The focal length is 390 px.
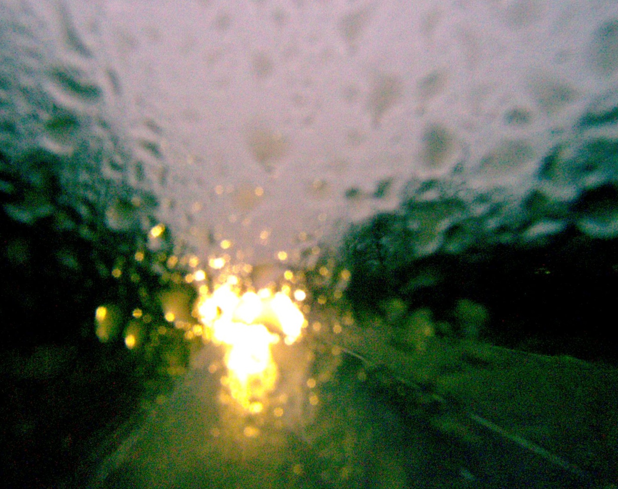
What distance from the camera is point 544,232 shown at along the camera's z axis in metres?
19.3

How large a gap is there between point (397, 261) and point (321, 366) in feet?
113

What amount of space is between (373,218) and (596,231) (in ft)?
117

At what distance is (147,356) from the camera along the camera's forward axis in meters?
10.8

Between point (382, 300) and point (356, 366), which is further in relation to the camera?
point (382, 300)

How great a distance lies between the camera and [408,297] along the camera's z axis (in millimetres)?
31336

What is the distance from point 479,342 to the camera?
1247cm

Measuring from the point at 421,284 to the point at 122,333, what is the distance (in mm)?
20236

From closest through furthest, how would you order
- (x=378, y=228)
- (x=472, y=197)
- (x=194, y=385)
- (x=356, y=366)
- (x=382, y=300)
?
(x=194, y=385)
(x=356, y=366)
(x=382, y=300)
(x=472, y=197)
(x=378, y=228)

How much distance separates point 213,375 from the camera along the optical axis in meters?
8.21

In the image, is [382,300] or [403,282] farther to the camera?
[382,300]

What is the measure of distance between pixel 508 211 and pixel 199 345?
94.3ft

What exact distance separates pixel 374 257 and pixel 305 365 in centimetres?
4220

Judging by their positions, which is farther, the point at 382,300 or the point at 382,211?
the point at 382,211

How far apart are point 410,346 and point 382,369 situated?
3807mm

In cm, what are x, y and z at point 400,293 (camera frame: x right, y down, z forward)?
(696, 400, 3171)

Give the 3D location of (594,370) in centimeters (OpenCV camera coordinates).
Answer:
(562, 256, 833)

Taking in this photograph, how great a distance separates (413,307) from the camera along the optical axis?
2871 cm

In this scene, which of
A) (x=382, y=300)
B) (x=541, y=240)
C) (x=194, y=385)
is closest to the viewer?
(x=194, y=385)

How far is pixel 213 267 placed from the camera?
126 inches

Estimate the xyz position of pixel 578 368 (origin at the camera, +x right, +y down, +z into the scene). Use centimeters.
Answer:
(535, 255, 836)

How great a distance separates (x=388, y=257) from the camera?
168 feet

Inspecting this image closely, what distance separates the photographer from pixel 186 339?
15.5 meters
